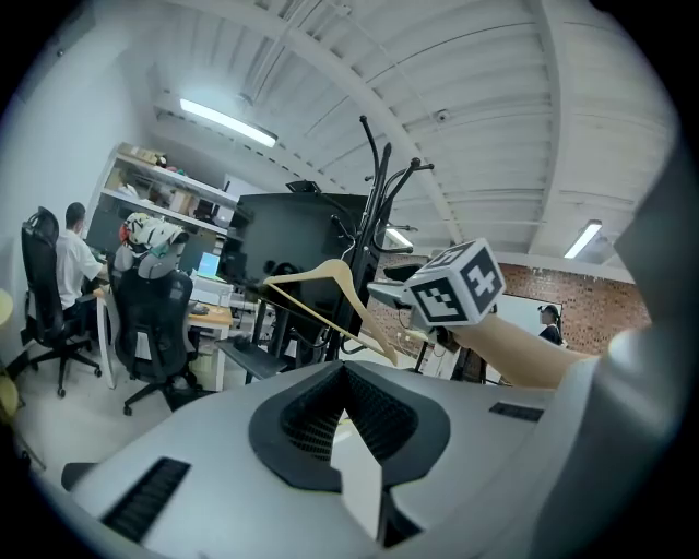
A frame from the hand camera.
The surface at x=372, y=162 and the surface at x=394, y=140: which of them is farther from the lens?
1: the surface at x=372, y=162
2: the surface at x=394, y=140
1: the surface at x=372, y=162
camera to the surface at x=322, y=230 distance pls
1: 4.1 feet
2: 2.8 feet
2: 2.8 feet
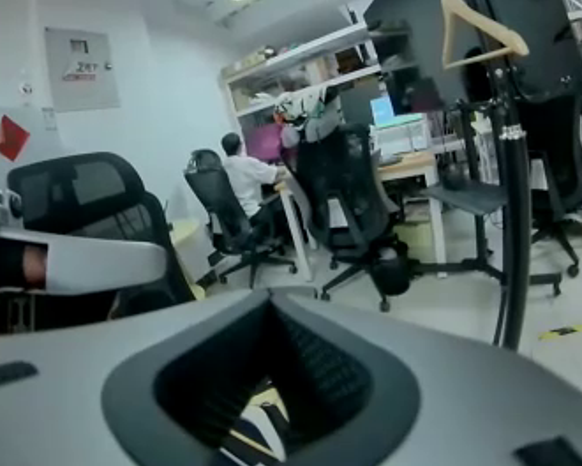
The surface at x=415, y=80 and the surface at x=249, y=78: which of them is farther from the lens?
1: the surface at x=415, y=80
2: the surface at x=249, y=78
2: the surface at x=249, y=78
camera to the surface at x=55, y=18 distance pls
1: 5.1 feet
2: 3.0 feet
2: 3.0 feet
